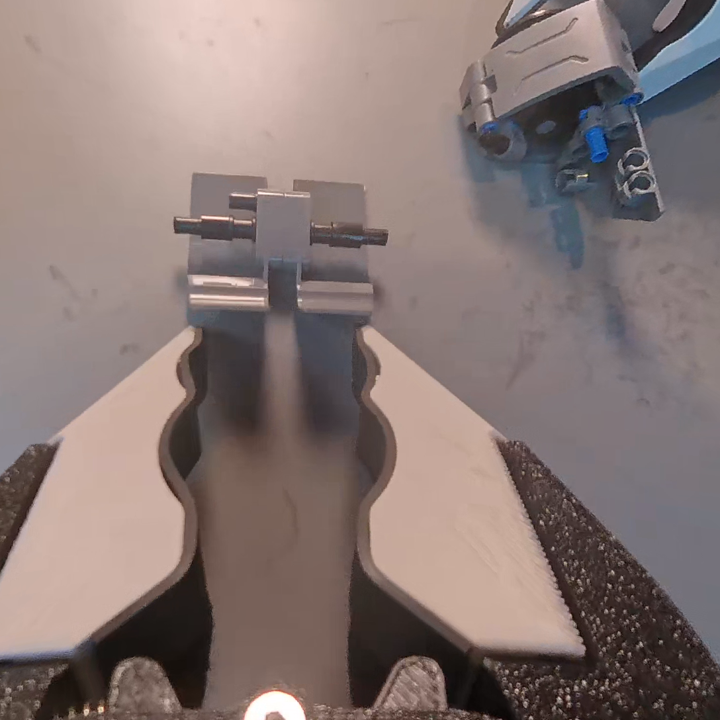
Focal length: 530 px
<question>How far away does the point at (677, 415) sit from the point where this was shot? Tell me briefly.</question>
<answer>18.4 cm or so.</answer>
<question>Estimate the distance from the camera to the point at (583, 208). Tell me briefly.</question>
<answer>The point at (583, 208) sits about 20.2 cm away.</answer>
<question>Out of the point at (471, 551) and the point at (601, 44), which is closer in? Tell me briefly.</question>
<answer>Closer: the point at (471, 551)</answer>
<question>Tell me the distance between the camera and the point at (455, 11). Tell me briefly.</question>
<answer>Maybe 21.7 cm.</answer>
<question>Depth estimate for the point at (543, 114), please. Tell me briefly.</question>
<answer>Estimated at 19.5 cm.</answer>
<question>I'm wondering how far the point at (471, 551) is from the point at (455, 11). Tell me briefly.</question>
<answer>roughly 21.3 cm</answer>
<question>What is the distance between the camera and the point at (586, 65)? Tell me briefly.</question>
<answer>Somewhere near 16.8 cm.</answer>
